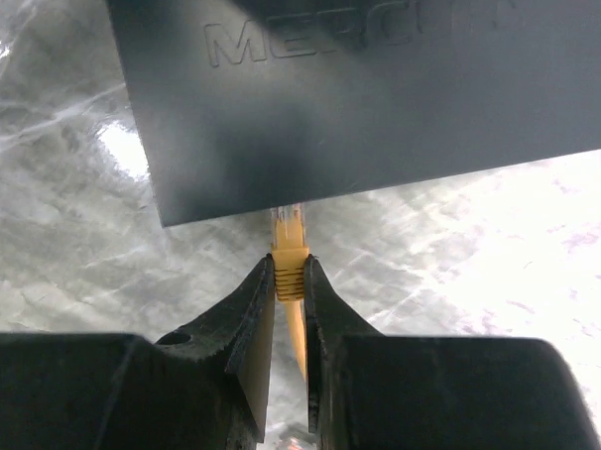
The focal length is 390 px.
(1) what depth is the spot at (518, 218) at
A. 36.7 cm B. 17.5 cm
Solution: B
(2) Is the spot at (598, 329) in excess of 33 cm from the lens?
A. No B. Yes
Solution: A
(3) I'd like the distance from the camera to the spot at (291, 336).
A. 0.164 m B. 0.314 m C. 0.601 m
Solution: A
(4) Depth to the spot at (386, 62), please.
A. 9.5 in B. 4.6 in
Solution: B
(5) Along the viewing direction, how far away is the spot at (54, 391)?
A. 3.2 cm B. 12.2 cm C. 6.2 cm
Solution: A
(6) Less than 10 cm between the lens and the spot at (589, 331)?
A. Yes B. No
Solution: B
